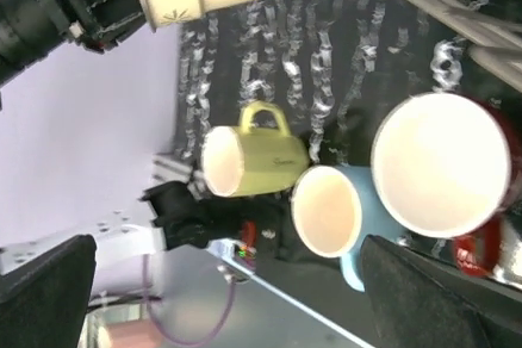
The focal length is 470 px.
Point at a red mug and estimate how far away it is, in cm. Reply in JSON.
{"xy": [448, 156], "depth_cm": 34.9}
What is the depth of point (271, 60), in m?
0.64
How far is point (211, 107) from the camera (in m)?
0.77
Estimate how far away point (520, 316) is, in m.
0.08
